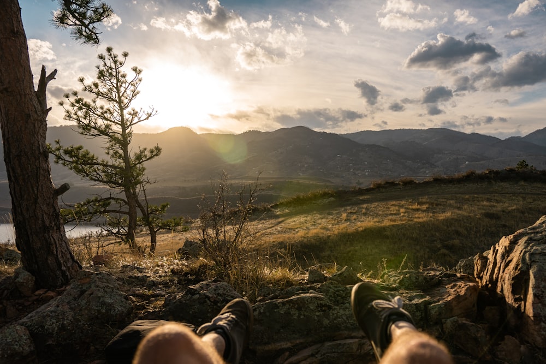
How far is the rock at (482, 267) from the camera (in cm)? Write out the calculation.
Endpoints: (484, 251), (480, 280)
Physical size ≈ 34.7 cm
Apparent size = √((484 - 480)² + (280 - 251)²) = 29 px
Focal length ≈ 290 px
Depth = focal length × physical size / apparent size = 290 × 34.7 / 29 = 347.0 cm
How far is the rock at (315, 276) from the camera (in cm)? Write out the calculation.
Endpoints: (307, 277), (325, 277)
Physical size ≈ 22.3 cm
Apparent size = 325 - 307 = 18 px
Depth = focal length × physical size / apparent size = 290 × 22.3 / 18 = 359.3 cm
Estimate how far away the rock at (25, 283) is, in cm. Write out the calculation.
Endpoints: (24, 269), (24, 296)
Physical size ≈ 31.7 cm
Apparent size = 296 - 269 = 27 px
Depth = focal length × physical size / apparent size = 290 × 31.7 / 27 = 340.5 cm
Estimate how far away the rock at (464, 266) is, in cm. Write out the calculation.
Endpoints: (454, 267), (474, 267)
Physical size ≈ 27.1 cm
Apparent size = 474 - 454 = 20 px
Depth = focal length × physical size / apparent size = 290 × 27.1 / 20 = 392.9 cm
